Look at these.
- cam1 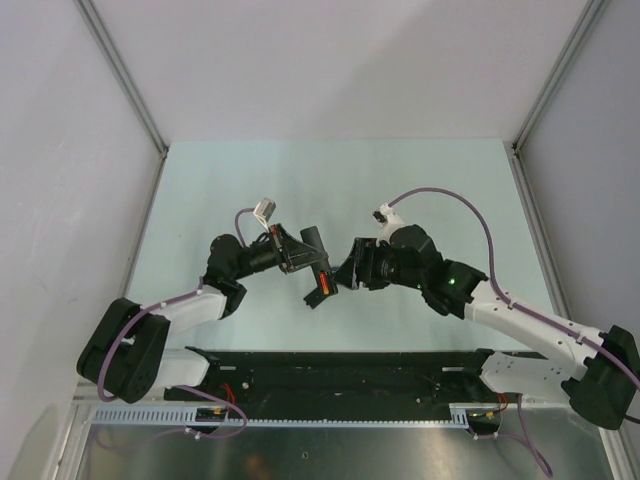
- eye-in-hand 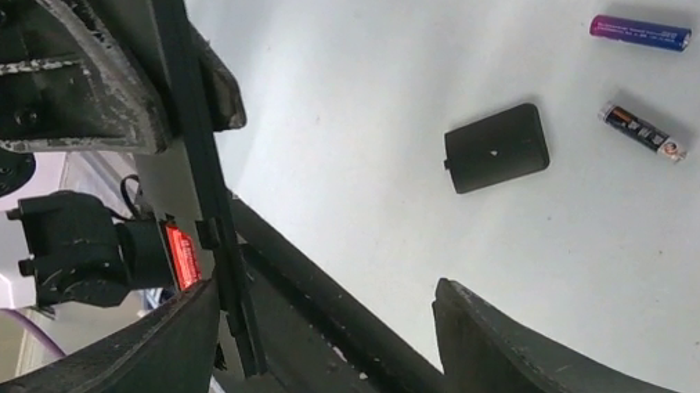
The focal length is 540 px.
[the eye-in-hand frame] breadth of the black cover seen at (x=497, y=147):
0.04 m
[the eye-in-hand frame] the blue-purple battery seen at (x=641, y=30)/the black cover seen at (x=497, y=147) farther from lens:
the black cover
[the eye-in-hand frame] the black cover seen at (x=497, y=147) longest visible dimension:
0.06 m
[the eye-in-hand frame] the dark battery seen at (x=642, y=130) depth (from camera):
0.25 m
